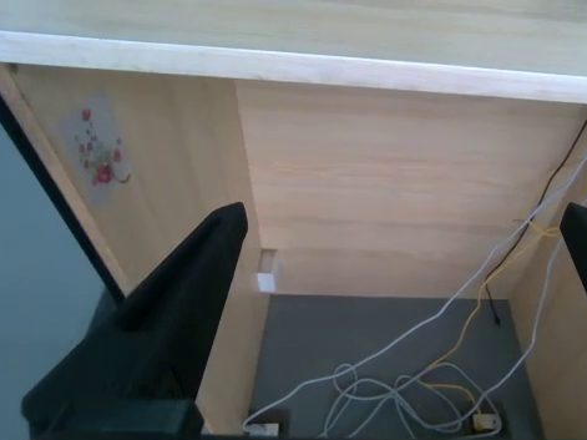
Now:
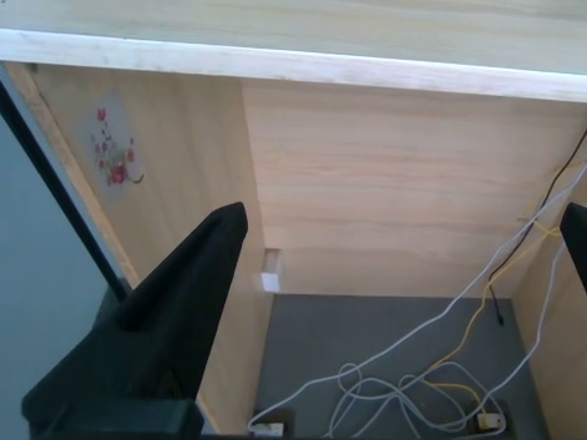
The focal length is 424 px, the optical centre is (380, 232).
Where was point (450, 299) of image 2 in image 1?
[445, 300]
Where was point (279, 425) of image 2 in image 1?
[275, 425]
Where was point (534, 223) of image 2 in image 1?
[529, 224]
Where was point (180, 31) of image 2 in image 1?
[158, 32]
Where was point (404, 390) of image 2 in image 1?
[399, 391]
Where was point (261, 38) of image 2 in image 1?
[239, 38]
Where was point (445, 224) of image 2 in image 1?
[441, 225]
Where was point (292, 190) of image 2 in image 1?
[287, 190]
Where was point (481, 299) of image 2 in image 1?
[477, 300]
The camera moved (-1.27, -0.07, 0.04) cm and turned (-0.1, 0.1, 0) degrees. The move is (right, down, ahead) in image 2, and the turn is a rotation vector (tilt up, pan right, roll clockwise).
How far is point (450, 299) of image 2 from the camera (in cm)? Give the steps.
In image 1: (445, 300)
Lens distortion: small
Without the rotation = (445, 300) rotated by (0.1, -0.1, 0) degrees = (444, 299)
Disparity in x = 444 − 450 = -6 px, too small to triangulate
Depth ≈ 127.5 cm
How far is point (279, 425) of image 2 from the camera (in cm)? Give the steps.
In image 1: (275, 425)
Lens distortion: small
Without the rotation = (275, 425) rotated by (0.1, -0.1, 0) degrees = (274, 424)
Disparity in x = 274 − 279 = -5 px, too small to triangulate
Depth ≈ 101.7 cm
